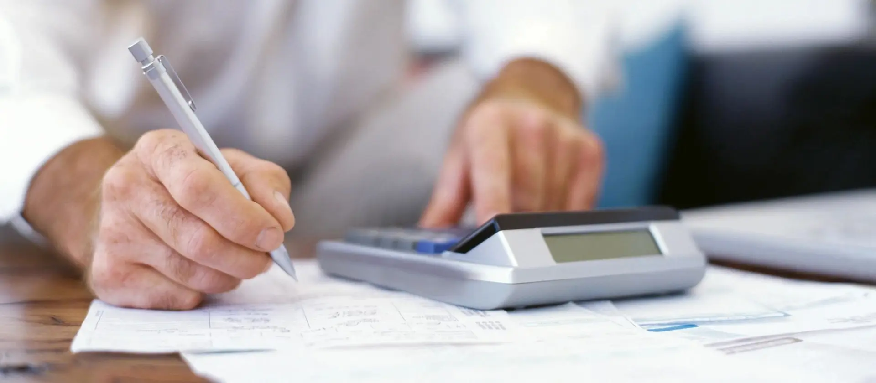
Q1. The silver pen located at <193, 123>: how wide?
A1. 9 millimetres.

Q2. Need the pen clip's length.
A2. 32 millimetres.

Q3. Between the two, the silver pen located at <193, 123> and the calculator, which is the larger?
A3. The calculator.

Q4. Ignore everything else; how wide is the pen clip?
A4. 4 millimetres.

Q5. For this image, determine the depth of the printed form located at <292, 322>.
A5. 502 millimetres.

